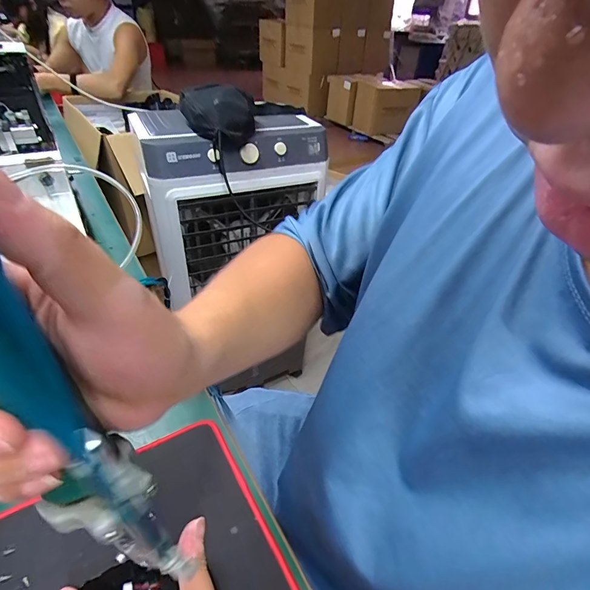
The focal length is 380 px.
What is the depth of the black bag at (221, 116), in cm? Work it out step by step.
Edges: (179, 109), (254, 109)
Actual size ≈ 16.0 cm
Size in pixels = 254 - 179 = 75 px
Distance = focal length · actual size / size in pixels = 380 · 16.0 / 75 = 81.1 cm
